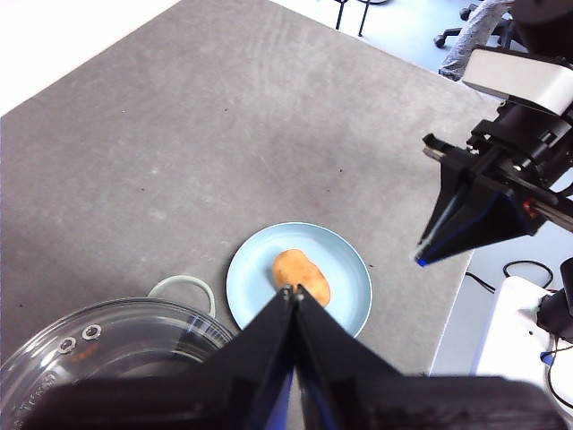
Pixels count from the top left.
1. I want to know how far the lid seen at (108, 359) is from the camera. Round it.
0.40 m
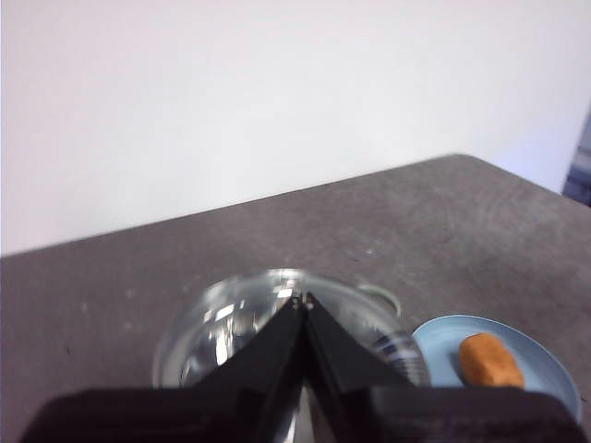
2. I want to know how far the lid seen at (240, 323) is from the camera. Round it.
0.44 m
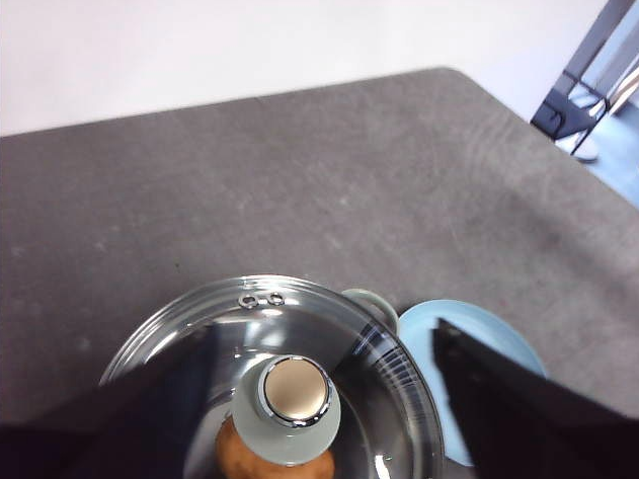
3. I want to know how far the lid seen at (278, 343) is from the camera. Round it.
0.40 m
